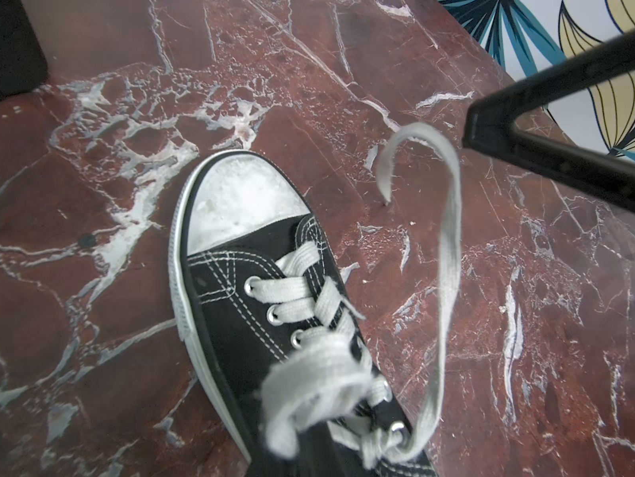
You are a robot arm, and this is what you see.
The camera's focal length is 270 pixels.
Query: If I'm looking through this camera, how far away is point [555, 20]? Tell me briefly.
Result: Looking through the camera, point [555, 20] is about 44 cm away.
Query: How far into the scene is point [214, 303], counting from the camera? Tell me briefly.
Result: The depth of point [214, 303] is 12 cm.
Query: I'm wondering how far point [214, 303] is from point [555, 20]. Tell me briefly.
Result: The estimated distance from point [214, 303] to point [555, 20] is 61 cm.
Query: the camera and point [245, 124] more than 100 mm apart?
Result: yes
